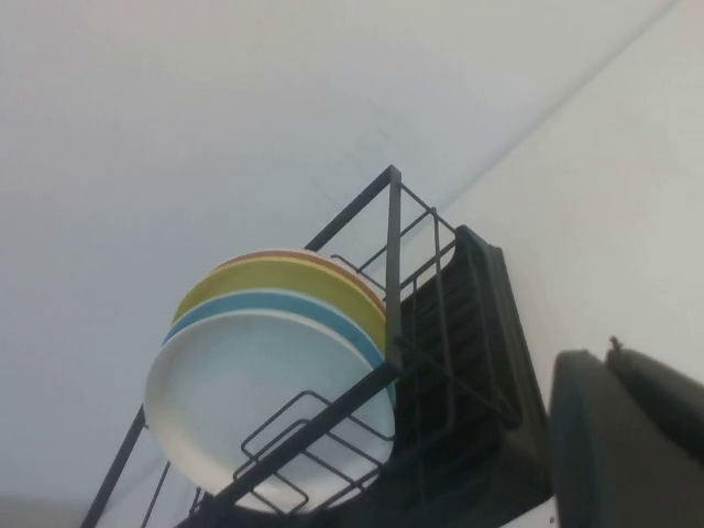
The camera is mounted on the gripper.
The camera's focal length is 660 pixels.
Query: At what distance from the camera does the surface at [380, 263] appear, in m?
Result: about 0.813 metres
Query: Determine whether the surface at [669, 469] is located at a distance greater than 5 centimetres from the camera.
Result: yes
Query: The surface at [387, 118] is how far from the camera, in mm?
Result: about 734 millimetres
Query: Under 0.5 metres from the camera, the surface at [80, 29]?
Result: no
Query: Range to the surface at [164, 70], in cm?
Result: about 70.3 centimetres
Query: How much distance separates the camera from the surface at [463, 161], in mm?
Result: about 761 millimetres
